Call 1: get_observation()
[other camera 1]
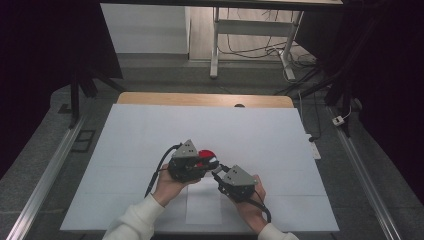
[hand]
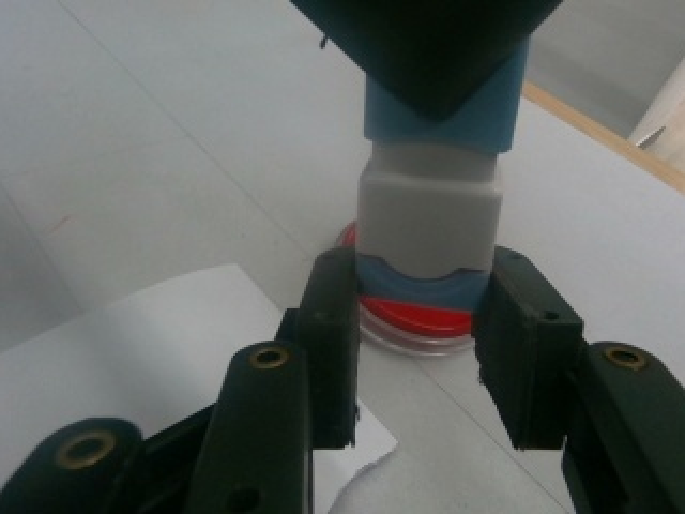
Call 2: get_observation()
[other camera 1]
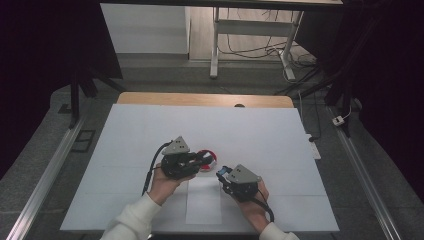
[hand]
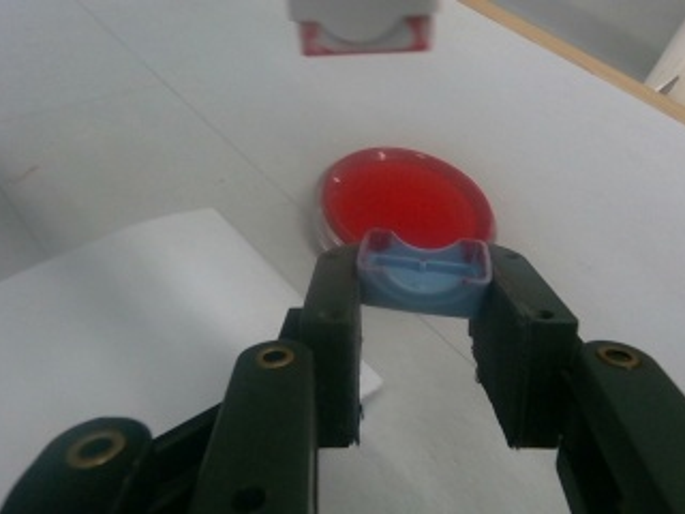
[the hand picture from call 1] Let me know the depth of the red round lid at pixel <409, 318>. roughly 18.8 centimetres
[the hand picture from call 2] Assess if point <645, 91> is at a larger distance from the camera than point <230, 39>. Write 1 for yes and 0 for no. 1
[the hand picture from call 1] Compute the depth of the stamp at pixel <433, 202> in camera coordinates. roughly 8.1 centimetres
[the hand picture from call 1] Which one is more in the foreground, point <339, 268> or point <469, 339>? point <339, 268>
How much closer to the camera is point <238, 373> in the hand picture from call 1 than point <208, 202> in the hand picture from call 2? 13.6 centimetres
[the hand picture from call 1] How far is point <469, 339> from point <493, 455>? roughly 4.8 centimetres
